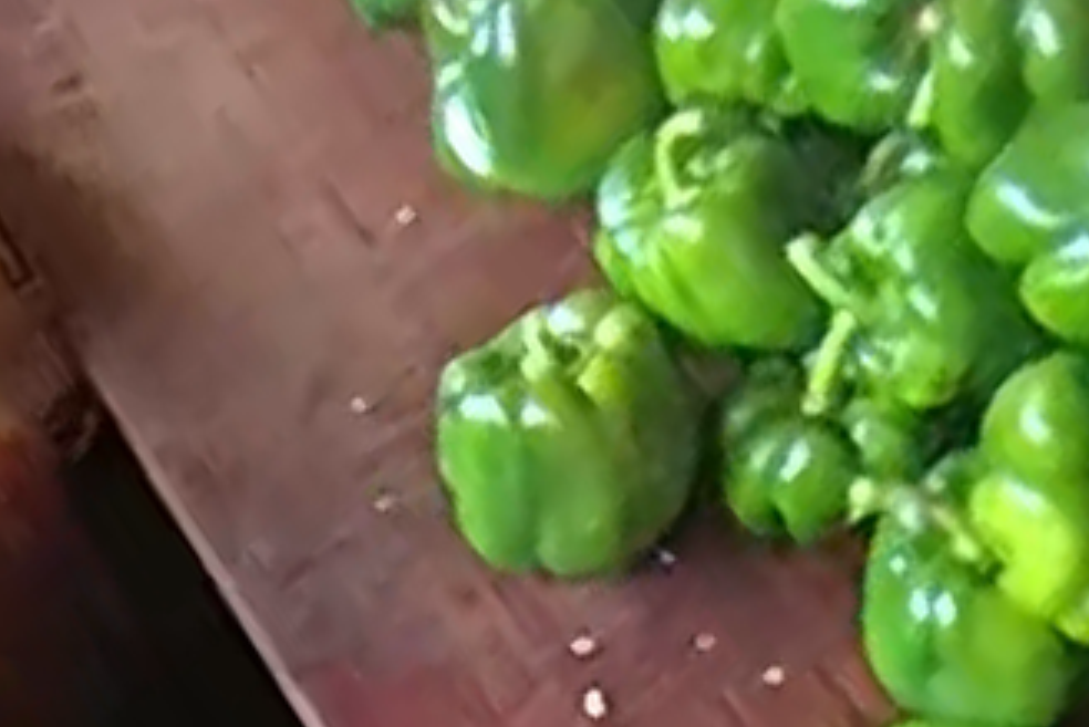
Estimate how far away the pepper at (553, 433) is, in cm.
67.2
